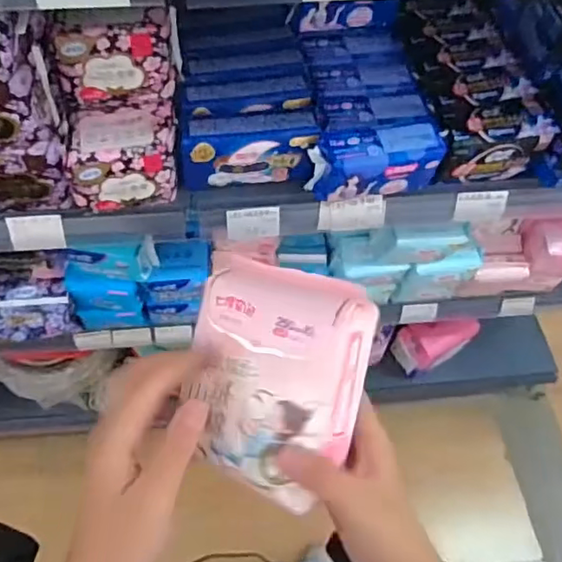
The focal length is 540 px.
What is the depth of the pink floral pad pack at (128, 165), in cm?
67.5
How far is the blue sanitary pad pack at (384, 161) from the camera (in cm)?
67.4
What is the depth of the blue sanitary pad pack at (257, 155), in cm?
69.1
